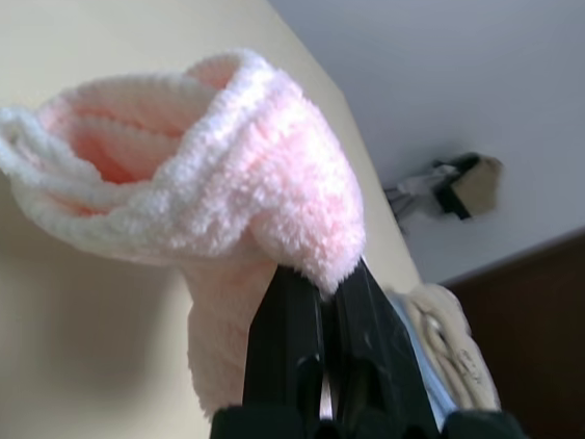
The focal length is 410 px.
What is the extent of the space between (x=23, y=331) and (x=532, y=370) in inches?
89.33

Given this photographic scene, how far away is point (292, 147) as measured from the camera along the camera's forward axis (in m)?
0.096

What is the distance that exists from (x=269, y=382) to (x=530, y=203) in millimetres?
2268

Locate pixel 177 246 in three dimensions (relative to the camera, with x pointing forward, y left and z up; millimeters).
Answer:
(93, 27, -6)

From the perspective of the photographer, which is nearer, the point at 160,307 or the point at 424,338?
the point at 160,307

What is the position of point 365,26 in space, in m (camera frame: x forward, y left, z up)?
(1.375, -0.246, 0.653)

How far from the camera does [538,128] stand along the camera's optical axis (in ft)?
6.153

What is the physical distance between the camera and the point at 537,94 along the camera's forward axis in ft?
5.590

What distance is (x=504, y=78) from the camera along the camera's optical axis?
1634 mm

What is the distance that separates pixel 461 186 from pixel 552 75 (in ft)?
1.963

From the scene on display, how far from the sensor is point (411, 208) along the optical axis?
222.6 centimetres

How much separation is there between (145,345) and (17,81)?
0.165 metres

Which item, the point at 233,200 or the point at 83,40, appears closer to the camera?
the point at 233,200

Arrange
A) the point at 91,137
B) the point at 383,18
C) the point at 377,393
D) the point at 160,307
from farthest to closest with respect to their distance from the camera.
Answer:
the point at 383,18, the point at 160,307, the point at 91,137, the point at 377,393

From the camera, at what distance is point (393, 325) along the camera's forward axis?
0.276 ft

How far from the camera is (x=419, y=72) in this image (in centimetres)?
157.8

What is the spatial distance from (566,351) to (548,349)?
72mm

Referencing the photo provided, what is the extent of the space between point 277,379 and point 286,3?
1.372 metres

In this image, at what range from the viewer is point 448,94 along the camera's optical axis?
1.685 m

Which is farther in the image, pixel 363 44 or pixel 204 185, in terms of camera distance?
pixel 363 44

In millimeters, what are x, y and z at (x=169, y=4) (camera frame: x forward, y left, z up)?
(455, 140, 246)

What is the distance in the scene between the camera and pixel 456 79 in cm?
162.1

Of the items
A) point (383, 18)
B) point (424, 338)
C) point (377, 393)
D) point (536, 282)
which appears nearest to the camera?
point (377, 393)
